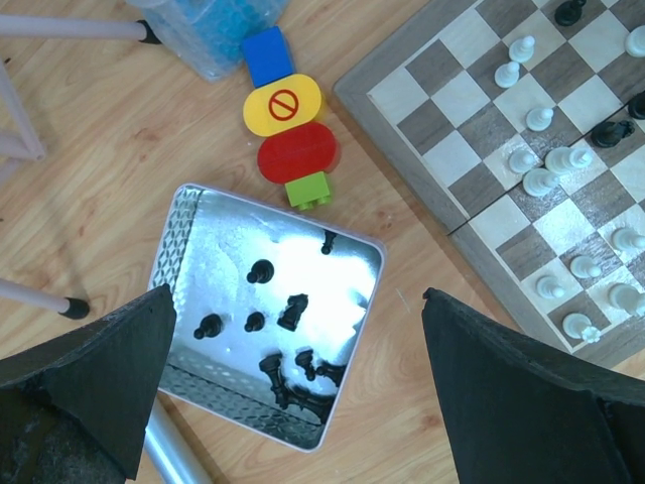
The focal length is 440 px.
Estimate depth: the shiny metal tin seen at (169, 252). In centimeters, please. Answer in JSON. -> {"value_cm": 36.8}
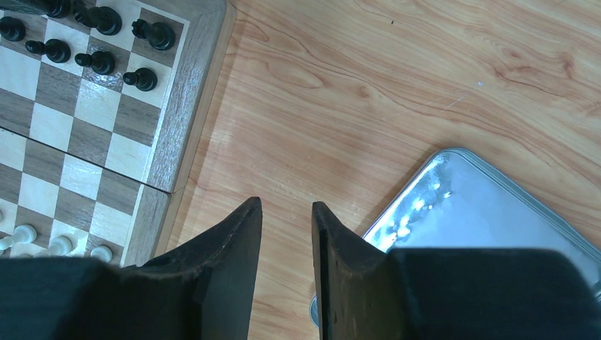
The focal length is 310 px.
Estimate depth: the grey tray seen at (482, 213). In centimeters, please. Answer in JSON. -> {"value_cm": 23.7}
